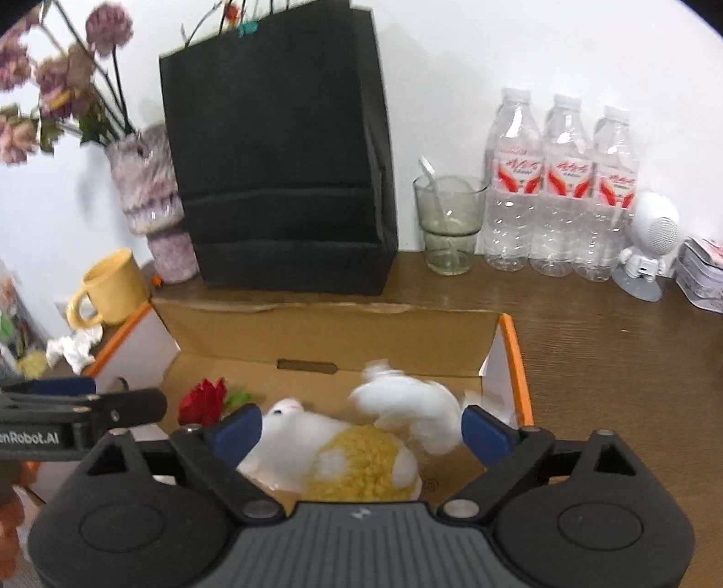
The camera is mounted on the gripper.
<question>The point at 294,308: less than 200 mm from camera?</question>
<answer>No</answer>
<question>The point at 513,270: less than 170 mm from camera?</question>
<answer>No</answer>
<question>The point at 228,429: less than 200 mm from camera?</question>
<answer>Yes</answer>
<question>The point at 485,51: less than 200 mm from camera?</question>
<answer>No</answer>
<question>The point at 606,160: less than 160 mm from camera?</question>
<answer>No</answer>
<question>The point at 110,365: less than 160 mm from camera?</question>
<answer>No</answer>
